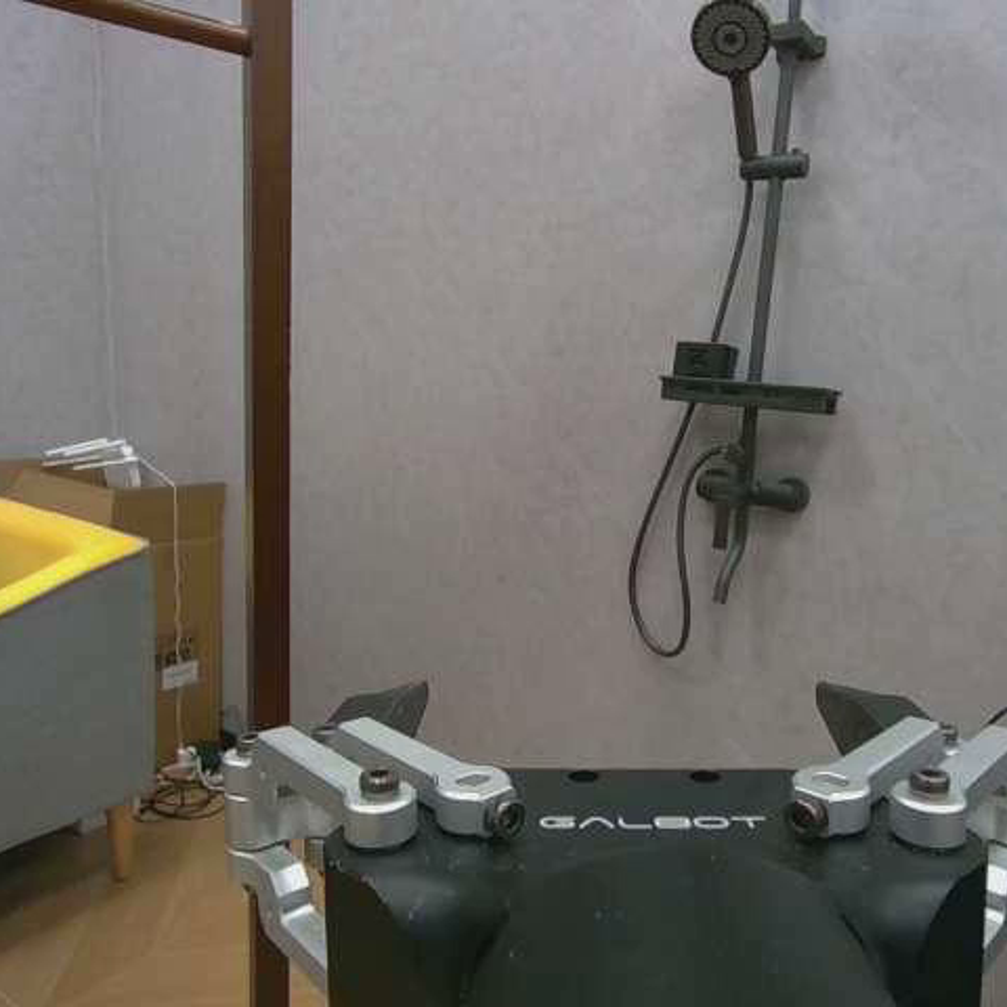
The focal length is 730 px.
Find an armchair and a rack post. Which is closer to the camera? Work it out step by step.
Armchair: pixel (28, 672), depth: about 127.8 cm
Rack post: pixel (269, 357), depth: about 66.6 cm
Compare the depths: 66.6 < 127.8
Answer: rack post
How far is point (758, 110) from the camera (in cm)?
115.2
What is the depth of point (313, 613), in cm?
178.3
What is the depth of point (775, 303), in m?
1.178
